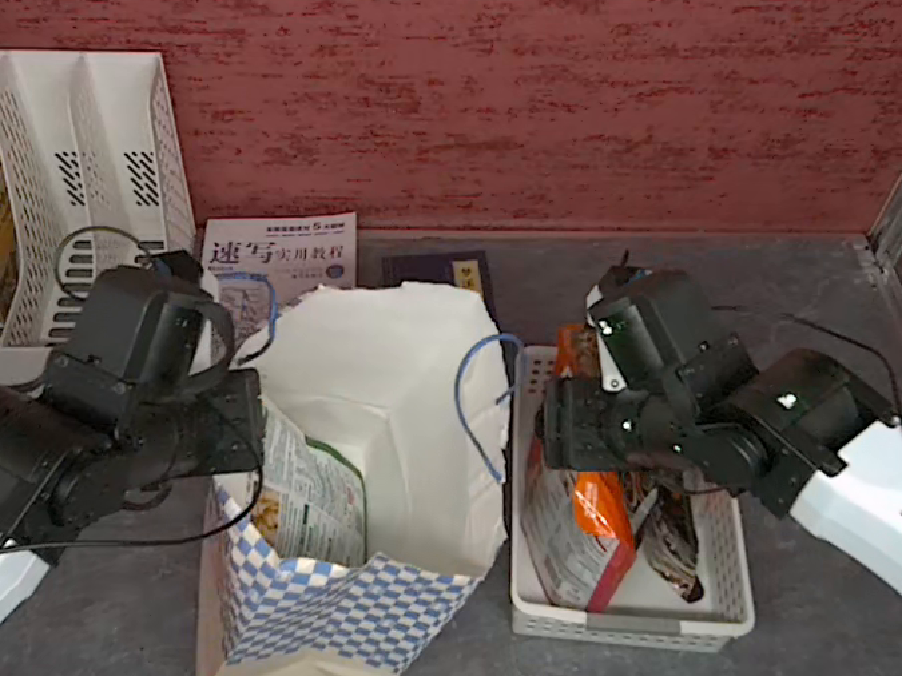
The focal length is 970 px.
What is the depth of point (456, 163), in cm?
118.7
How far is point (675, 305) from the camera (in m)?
0.567
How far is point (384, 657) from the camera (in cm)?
76.8
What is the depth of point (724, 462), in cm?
52.8
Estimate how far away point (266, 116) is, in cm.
112.7
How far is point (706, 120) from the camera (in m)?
1.142
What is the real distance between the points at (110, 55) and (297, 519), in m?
0.536
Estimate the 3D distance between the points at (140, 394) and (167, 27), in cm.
63.7
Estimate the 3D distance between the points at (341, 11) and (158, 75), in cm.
20.5
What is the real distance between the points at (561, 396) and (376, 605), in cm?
20.5
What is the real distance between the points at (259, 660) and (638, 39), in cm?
74.5
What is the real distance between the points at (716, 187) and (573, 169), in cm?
18.6
